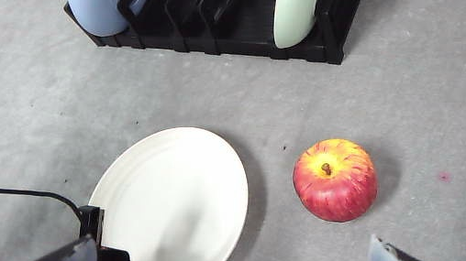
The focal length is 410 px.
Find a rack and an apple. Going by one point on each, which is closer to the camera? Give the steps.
Rack: pixel (216, 15), depth ≈ 53.9 cm
Apple: pixel (335, 177), depth ≈ 34.9 cm
Comparison: 34.9 < 53.9
Closer: apple
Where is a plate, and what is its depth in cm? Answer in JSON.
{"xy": [173, 195], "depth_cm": 47.9}
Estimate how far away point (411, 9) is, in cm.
47.1
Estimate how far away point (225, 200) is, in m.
0.451
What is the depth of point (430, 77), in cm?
42.5
